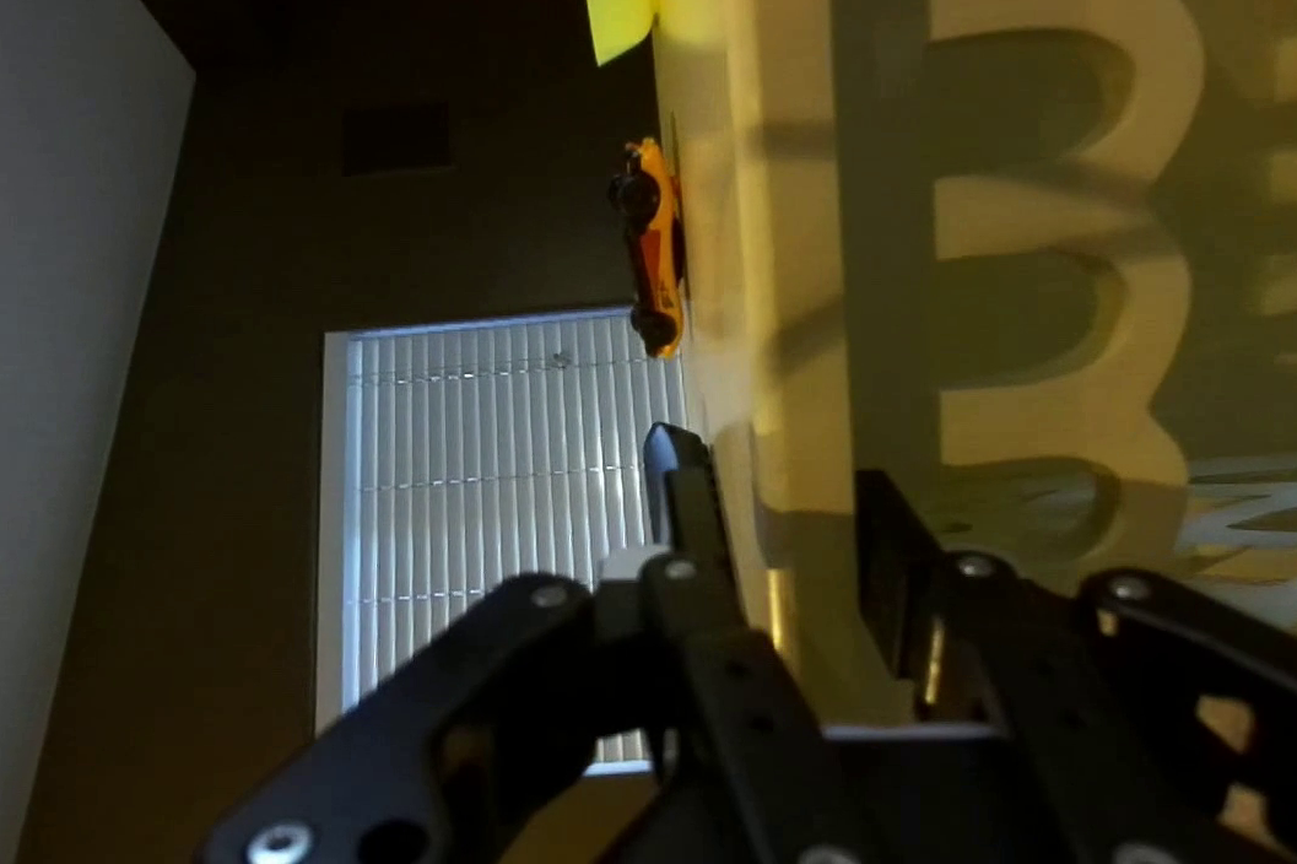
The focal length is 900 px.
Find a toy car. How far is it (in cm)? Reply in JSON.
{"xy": [641, 193], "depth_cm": 28.8}
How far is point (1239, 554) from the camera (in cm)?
31.7
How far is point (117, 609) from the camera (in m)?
2.171
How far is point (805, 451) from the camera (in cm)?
15.0
